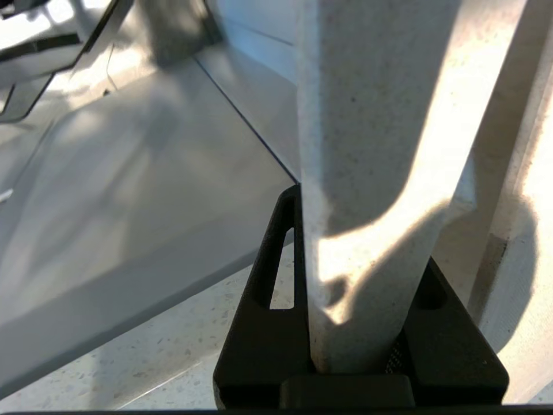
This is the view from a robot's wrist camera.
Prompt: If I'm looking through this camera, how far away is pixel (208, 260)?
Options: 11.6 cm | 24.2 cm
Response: 24.2 cm

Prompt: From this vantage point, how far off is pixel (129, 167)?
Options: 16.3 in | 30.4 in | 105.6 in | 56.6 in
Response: 16.3 in

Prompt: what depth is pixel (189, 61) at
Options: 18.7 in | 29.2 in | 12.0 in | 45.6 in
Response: 29.2 in

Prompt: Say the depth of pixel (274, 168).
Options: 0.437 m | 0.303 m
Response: 0.303 m

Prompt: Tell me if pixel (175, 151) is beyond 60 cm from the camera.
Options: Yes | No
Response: No

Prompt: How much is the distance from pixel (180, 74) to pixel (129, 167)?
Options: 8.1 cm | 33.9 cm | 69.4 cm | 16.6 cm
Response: 33.9 cm

